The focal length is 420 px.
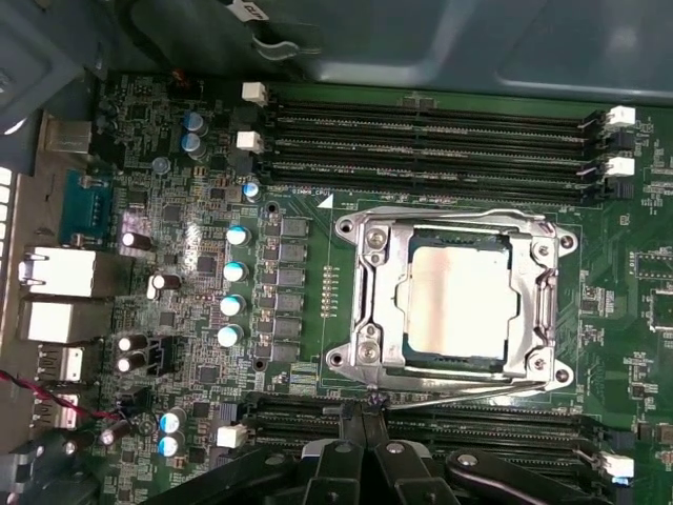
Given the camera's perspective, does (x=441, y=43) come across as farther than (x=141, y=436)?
No

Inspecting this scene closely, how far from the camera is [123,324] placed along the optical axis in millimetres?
178

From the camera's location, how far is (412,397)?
0.569 ft

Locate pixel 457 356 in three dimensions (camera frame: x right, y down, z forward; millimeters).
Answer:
(50, 39, 168)

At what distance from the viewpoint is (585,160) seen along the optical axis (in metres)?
0.18

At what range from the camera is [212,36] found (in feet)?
0.51

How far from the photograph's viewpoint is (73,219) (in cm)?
17.1

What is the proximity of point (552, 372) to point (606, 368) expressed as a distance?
0.03m

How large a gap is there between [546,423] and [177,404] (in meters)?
0.15

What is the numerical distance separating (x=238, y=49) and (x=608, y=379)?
205 millimetres

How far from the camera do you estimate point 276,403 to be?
172mm

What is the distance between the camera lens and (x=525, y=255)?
0.563 ft

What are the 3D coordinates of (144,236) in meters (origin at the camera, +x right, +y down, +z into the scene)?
(-0.082, -0.010, 0.179)

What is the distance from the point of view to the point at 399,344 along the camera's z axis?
0.554ft

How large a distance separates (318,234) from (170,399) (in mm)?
94

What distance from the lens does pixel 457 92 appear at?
18.5cm

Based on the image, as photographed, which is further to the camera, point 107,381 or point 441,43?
point 107,381

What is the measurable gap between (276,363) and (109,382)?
0.234ft

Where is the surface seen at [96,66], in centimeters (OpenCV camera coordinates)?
(-8.2, -6.6, 14.2)

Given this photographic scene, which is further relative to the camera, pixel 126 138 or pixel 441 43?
pixel 126 138

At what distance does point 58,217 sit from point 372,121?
13.5cm
